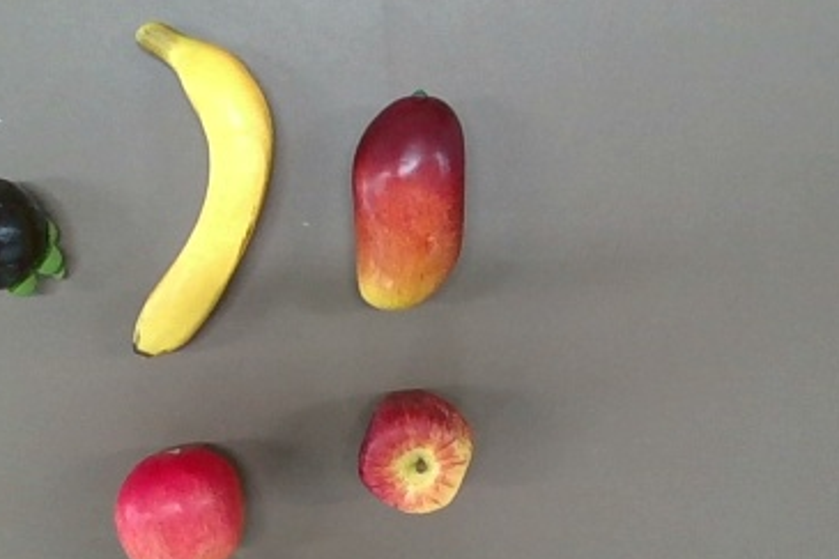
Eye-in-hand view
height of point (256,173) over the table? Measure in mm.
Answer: 30 mm
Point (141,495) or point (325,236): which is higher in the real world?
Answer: point (141,495)
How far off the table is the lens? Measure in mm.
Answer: 536 mm
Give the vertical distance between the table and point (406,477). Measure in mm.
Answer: 57 mm
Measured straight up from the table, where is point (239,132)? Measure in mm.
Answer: 31 mm
